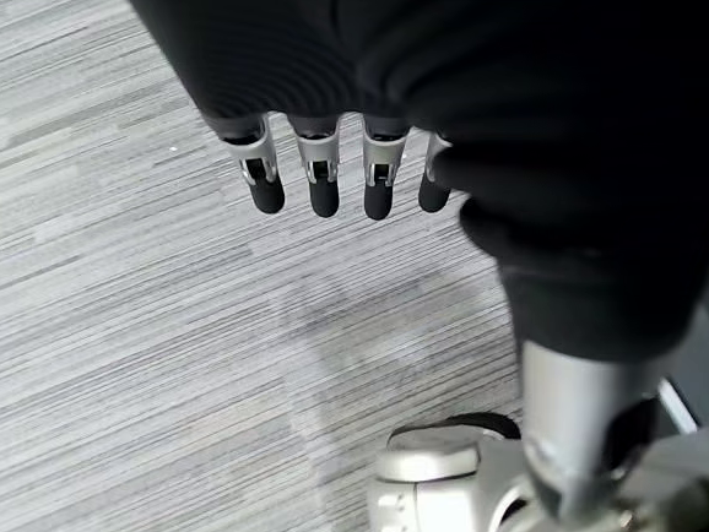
- depth at the spot at <551, 308>: 9cm
- less depth (the spot at <82, 142> vs the spot at <482, 337>): the spot at <482, 337>
- farthest of the spot at <153, 231> and the spot at <71, 115>: the spot at <71, 115>
- distance camera to the spot at <151, 380>: 66cm
